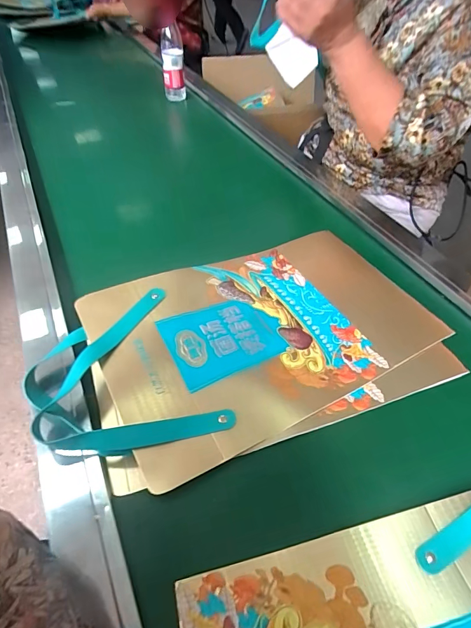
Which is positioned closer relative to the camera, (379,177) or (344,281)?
(344,281)

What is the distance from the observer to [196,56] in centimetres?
242.4

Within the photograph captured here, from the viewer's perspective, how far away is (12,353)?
133.4cm

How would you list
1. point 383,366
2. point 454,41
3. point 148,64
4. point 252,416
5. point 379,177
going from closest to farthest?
point 252,416 → point 383,366 → point 454,41 → point 379,177 → point 148,64

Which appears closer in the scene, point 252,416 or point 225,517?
point 225,517

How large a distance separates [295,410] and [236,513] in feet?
0.441

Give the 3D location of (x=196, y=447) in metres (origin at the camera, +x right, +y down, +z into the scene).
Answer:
(-0.044, 0.153, 0.427)

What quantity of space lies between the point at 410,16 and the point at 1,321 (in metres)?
1.583

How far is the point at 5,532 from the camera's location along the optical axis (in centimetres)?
27.5

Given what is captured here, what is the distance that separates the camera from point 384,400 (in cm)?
48.4

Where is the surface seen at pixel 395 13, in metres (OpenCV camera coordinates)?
(0.334, -0.627, 0.792)

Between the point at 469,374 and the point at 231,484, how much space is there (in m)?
0.356

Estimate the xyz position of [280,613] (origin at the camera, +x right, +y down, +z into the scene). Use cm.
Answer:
(4.1, 26.9, 33.3)

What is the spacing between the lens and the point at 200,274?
60.1 centimetres

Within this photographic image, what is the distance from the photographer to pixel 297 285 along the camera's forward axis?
61.9cm

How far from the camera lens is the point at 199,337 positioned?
1.662 feet

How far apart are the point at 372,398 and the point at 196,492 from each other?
248mm

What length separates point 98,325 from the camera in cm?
56.0

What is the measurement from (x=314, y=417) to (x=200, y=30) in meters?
2.694

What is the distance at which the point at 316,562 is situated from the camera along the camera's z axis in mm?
357

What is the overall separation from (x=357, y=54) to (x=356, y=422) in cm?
59.3

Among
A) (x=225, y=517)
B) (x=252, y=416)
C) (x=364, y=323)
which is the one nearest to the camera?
(x=225, y=517)

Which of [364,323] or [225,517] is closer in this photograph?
[225,517]
